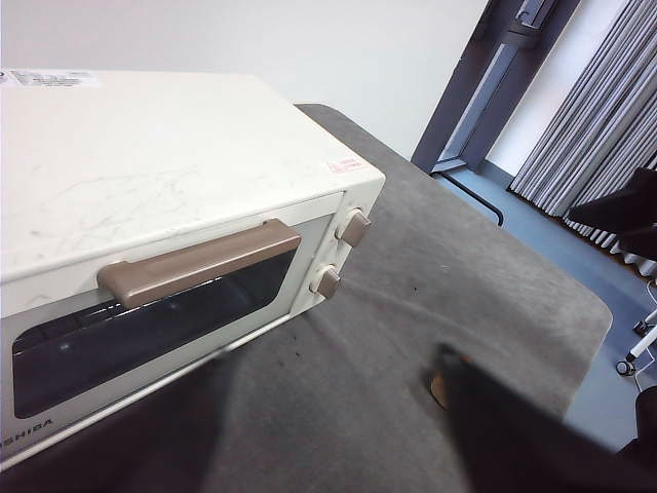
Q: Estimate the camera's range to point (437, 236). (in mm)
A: About 855 mm.
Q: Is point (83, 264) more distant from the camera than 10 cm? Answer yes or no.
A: Yes.
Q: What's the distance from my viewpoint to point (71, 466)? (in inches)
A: About 2.8 in.
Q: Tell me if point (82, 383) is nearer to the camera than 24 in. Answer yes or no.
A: Yes.
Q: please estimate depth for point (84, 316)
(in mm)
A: About 281 mm.
